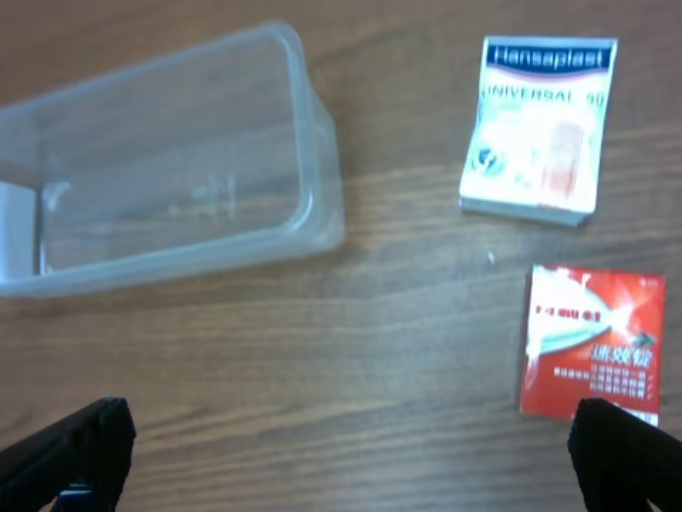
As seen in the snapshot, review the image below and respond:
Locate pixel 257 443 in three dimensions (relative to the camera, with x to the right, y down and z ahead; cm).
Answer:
(-6.1, 13.8, 34.0)

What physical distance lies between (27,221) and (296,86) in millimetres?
306

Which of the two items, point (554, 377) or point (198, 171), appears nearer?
point (554, 377)

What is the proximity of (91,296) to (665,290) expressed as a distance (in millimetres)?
438

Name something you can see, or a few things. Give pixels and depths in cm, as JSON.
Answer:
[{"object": "red box", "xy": [596, 343], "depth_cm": 25.6}]

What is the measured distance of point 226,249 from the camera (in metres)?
0.27

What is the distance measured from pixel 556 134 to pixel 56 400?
0.45m

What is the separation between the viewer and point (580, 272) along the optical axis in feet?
0.87

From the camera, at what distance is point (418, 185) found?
33.3cm

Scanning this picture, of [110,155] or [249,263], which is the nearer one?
[249,263]

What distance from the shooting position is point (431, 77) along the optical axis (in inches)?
13.47

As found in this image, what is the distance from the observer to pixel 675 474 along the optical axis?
6.5cm

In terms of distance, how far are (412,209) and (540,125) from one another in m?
0.10

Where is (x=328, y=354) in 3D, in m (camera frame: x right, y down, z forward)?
(-0.009, 0.071, 0.334)

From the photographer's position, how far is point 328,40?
374 mm

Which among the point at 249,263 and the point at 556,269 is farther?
the point at 249,263

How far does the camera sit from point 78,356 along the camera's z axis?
401mm

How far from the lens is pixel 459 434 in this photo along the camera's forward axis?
299mm
